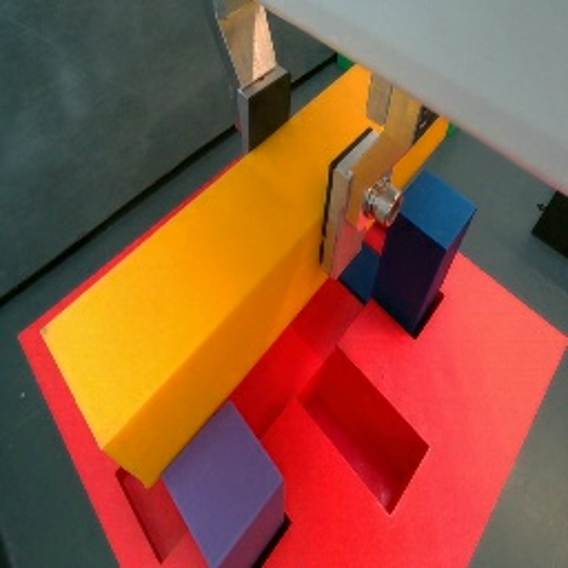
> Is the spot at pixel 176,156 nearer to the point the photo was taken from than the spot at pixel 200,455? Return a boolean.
false
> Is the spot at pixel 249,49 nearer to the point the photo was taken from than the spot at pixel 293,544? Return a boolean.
true
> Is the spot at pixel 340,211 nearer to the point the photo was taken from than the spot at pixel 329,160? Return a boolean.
true
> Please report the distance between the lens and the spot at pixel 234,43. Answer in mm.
119 millimetres
